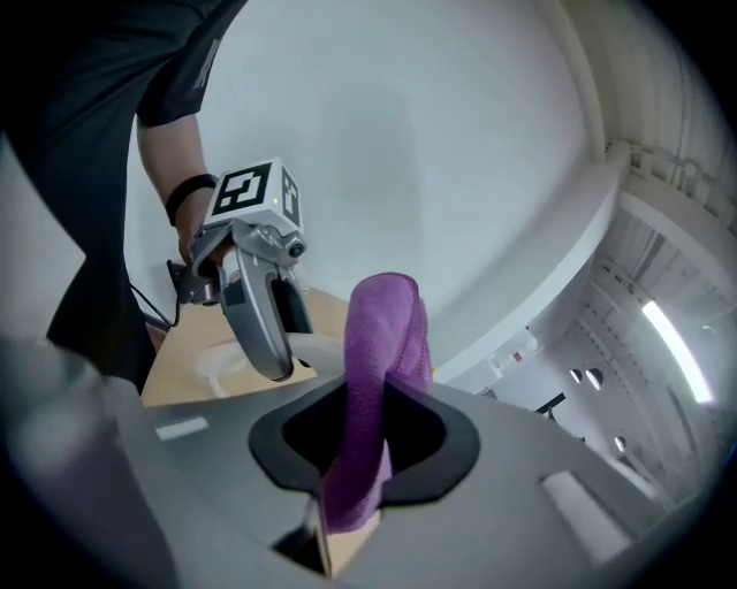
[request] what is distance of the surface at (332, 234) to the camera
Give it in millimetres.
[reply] 626 millimetres.
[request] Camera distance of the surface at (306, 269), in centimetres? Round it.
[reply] 69 centimetres.
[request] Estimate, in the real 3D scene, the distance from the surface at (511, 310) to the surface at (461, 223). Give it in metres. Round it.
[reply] 0.63 metres.
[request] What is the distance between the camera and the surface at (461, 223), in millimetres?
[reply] 714 millimetres.
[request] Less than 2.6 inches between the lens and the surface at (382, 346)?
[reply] No.
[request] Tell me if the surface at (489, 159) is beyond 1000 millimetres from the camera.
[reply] No.
